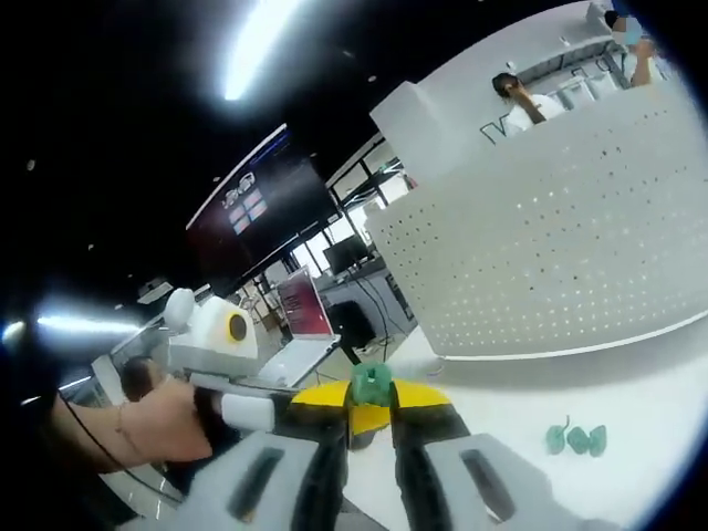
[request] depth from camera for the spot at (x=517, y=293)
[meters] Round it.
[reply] 0.32 m.
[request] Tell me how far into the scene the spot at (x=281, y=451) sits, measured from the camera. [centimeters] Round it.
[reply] 5 cm.
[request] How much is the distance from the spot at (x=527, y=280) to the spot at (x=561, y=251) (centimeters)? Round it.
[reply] 7 cm.
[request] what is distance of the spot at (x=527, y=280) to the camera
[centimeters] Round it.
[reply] 30 cm.
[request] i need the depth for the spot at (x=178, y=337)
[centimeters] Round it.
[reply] 13 cm.
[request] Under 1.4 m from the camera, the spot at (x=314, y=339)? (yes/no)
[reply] Yes.
